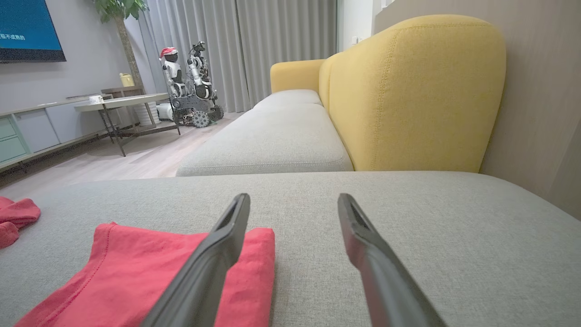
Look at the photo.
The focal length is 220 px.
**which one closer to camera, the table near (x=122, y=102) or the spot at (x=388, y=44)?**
Going with the spot at (x=388, y=44).

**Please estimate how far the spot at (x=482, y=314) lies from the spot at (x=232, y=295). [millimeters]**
~222 mm

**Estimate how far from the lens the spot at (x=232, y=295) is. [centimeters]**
18.7 cm.

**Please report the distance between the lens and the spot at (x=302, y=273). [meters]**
0.240 m or so.

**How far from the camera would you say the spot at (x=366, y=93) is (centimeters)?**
58.6 cm.

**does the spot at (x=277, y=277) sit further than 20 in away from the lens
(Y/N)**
N.

